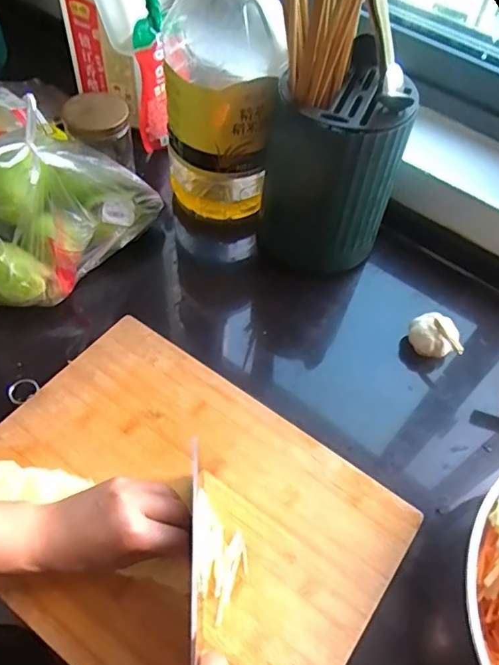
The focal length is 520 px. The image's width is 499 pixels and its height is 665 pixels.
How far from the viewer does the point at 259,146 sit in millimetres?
630

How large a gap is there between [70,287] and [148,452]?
0.703 feet

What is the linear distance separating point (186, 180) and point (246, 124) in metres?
0.192

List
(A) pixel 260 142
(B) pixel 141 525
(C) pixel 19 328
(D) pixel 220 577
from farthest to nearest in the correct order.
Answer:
(C) pixel 19 328, (A) pixel 260 142, (D) pixel 220 577, (B) pixel 141 525

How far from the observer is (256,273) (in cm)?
73.1

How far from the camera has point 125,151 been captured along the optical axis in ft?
2.431

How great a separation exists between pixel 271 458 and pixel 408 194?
378mm

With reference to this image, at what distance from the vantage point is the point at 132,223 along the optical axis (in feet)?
2.086

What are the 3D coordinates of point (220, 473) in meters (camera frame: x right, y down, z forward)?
(-0.028, 0.133, 0.494)

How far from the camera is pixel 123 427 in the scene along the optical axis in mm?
509

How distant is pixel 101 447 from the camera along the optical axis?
499 millimetres

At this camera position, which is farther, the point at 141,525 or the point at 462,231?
the point at 462,231

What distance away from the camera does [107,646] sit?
416 millimetres

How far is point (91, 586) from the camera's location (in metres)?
0.430

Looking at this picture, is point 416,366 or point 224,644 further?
point 416,366

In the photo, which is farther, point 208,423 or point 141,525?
point 208,423

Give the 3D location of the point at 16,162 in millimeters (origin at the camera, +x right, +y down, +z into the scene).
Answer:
(-227, -165, 512)

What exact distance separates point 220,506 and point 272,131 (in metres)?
0.420

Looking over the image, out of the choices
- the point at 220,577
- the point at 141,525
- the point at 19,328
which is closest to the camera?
the point at 141,525

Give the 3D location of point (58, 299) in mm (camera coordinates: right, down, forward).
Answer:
(-213, -37, 587)

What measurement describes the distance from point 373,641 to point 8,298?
498 millimetres

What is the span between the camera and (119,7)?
0.703 meters

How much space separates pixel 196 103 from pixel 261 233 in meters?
0.188
